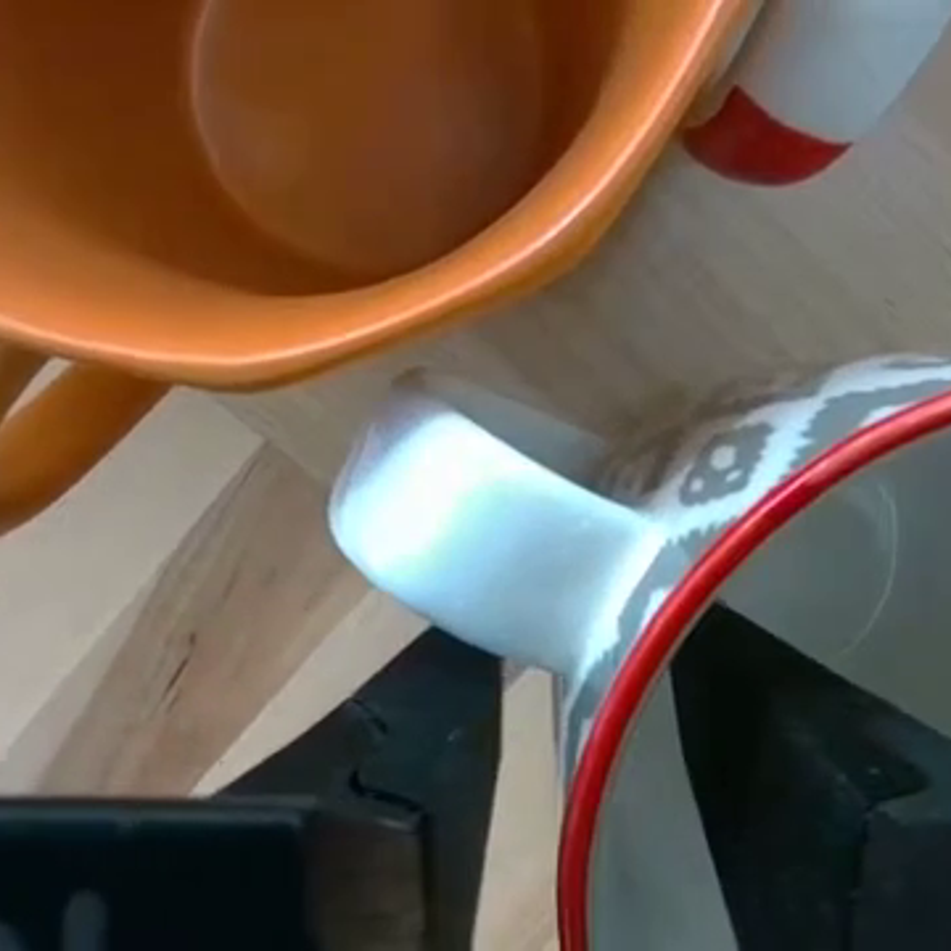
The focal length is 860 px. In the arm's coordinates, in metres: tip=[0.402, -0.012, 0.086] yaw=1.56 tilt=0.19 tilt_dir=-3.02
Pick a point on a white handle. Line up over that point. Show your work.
White handle: pixel (476, 532)
Where the gripper would land: (600, 632)
Offset right in the picture ~ -0.013 m
Offset up in the picture ~ 0.020 m
Picture right, in the arm's axes = (cos(yaw), sin(yaw)) = (cos(1.56), sin(1.56)) = (0.011, 1.000)
Picture up, in the arm's axes = (-sin(yaw), cos(yaw)) = (-1.000, 0.011)
Move = offset right * picture right + offset up * picture up = -0.013 * (0.011, 1.000) + 0.020 * (-1.000, 0.011) = (-0.020, -0.013) m
New position = tip + move = (0.402, -0.012) + (-0.020, -0.013) = (0.382, -0.025) m
Length of the move = sqrt((-0.020)**2 + (-0.013)**2) = 0.024 m
Lined up before moving (within 0.02 m)? 0.024 >= 0.02, so no
